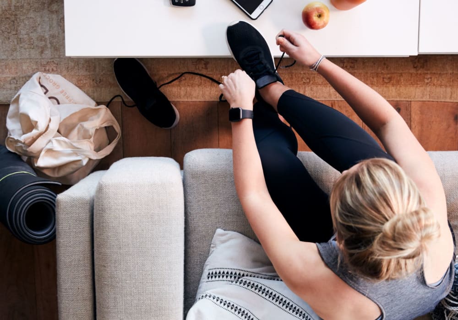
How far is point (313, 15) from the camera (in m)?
1.068
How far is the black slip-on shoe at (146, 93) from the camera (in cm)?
139.2
